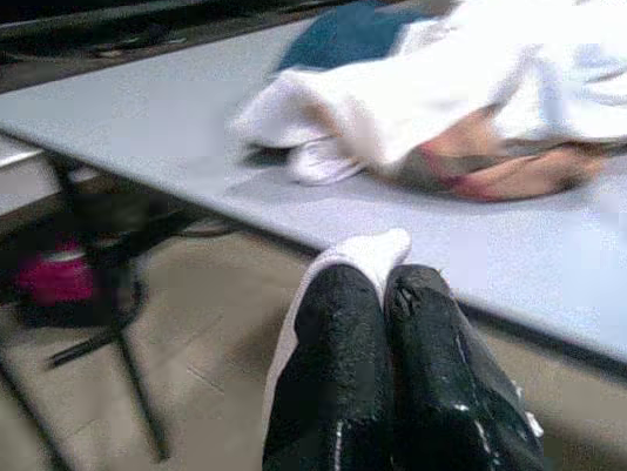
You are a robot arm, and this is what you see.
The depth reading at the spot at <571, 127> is 37.4 centimeters.
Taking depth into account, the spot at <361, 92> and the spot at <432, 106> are 6.3 centimeters apart.
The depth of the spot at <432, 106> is 38.3 centimeters.
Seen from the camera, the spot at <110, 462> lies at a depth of 90.7 centimeters.
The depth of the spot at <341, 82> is 36.4 centimeters.
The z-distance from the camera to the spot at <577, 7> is 41.5 centimeters.
